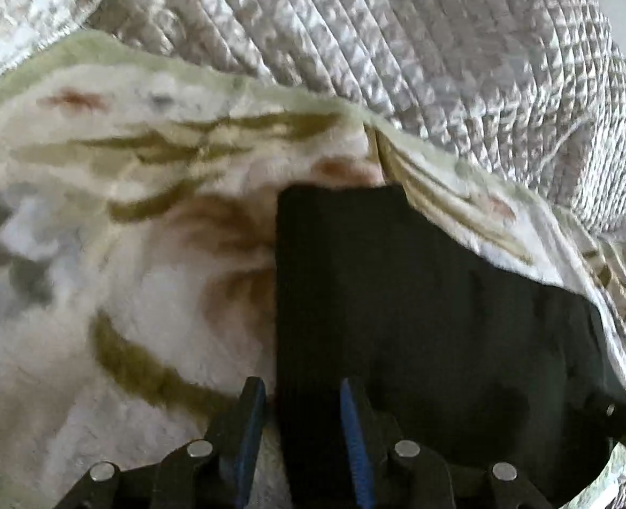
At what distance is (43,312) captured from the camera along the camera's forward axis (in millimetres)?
99

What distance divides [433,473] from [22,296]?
159 mm

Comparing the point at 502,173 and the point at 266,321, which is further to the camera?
the point at 502,173

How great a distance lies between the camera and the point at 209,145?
0.751 feet

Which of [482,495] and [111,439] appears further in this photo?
[111,439]

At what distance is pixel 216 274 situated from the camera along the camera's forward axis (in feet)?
0.52

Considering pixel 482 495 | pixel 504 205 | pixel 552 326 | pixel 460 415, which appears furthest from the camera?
pixel 504 205

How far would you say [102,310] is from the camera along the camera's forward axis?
0.12 meters

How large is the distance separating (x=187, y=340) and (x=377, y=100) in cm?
42.0

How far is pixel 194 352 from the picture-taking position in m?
0.12

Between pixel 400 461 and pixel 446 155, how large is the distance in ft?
1.54

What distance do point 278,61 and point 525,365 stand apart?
0.42 m

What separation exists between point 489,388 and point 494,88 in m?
0.45

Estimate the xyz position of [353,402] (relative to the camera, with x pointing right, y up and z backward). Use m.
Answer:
(0.013, -0.047, -0.097)

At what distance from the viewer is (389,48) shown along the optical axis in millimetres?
390

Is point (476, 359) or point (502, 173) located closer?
point (476, 359)

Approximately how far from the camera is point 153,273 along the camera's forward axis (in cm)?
14.3

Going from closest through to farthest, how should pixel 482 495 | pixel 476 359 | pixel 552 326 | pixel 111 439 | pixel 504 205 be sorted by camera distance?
pixel 482 495
pixel 111 439
pixel 476 359
pixel 552 326
pixel 504 205

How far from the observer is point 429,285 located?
18.6cm

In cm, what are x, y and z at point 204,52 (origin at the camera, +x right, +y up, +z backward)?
(-13.4, 26.6, -35.0)

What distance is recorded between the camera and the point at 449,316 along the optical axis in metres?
0.18

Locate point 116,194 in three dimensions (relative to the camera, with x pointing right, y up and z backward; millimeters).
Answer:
(-111, 38, -163)

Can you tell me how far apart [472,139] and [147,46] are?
1.670 ft
